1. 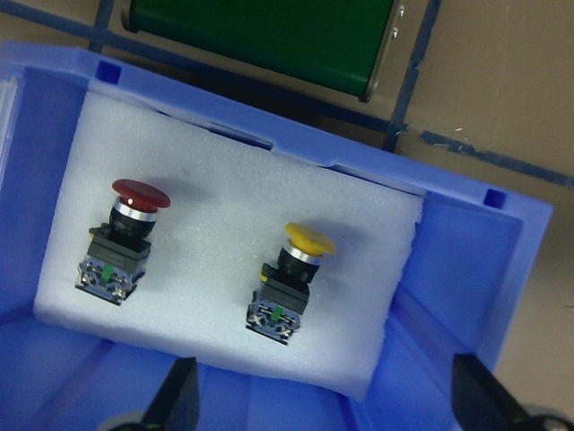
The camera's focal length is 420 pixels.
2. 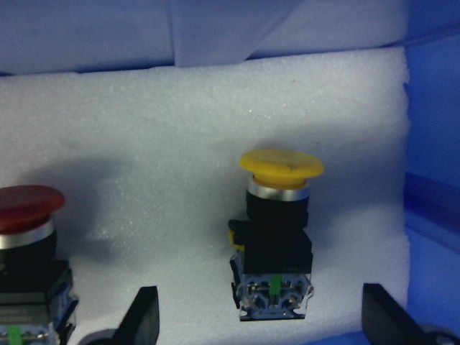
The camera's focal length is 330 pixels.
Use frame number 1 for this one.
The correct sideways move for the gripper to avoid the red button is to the right.
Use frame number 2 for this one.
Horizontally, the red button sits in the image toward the left.
